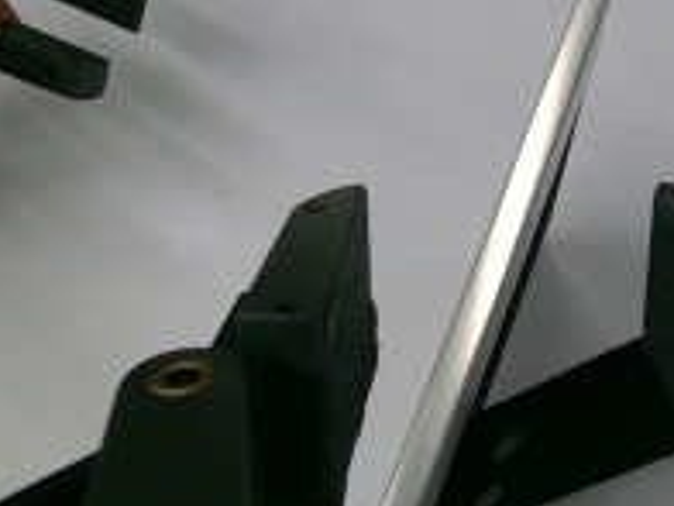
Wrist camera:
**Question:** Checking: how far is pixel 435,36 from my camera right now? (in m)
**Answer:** 0.352 m.

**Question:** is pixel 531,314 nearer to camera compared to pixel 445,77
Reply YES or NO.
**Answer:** YES.

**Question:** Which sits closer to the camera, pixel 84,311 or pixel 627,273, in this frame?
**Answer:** Pixel 627,273.

